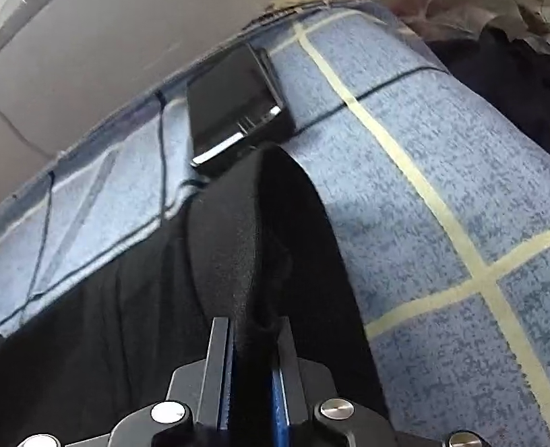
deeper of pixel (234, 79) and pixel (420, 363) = pixel (234, 79)
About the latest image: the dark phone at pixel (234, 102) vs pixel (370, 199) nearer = pixel (370, 199)
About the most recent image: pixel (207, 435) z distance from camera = 7.3 cm
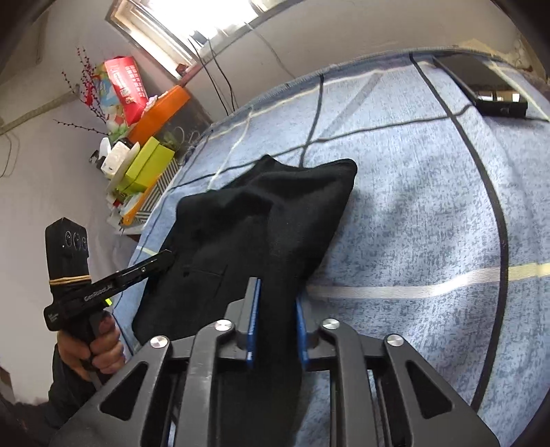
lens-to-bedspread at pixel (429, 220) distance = 10.3 cm
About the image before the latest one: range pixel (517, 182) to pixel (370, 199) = 7.2 cm
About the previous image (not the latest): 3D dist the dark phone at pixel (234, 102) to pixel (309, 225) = 18.0 cm
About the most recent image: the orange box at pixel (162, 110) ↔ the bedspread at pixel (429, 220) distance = 73.3 cm
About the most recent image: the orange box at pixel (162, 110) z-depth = 53.4 cm
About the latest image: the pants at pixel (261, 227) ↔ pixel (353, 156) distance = 10.2 cm
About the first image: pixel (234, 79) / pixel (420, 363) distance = 28.1 cm
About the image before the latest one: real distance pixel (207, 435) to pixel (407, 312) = 10.4 cm
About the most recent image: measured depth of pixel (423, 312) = 8.1 cm
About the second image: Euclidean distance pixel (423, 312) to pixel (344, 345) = 5.2 cm
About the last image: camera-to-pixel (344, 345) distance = 6.6 cm
